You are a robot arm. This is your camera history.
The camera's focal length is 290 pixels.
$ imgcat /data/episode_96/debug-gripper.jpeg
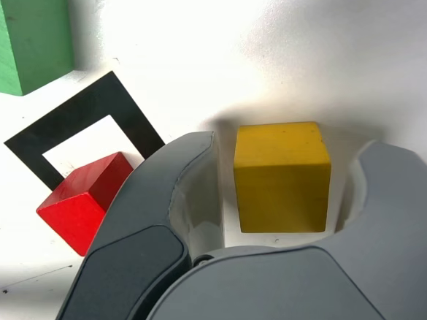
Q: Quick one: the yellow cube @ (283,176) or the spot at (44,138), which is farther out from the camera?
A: spot at (44,138)
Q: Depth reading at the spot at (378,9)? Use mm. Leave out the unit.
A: 118
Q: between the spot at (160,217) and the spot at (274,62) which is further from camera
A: spot at (274,62)
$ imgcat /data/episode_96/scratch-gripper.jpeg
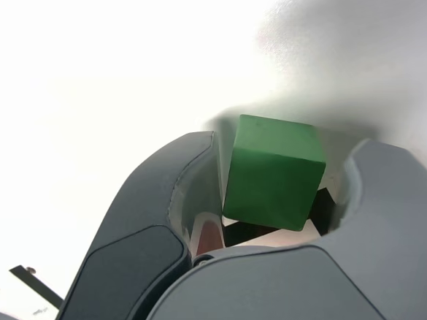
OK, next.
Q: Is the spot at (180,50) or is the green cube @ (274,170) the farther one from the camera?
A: spot at (180,50)
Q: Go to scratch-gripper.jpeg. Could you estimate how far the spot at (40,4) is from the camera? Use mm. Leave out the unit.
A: 144
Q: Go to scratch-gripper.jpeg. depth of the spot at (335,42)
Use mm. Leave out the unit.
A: 131
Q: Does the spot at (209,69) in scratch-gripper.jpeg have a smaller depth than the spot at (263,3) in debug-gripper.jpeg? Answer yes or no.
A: No.
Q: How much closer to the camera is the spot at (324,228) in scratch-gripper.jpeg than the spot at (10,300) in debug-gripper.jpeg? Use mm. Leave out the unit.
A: 110
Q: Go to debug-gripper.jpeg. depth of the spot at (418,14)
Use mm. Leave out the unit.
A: 117
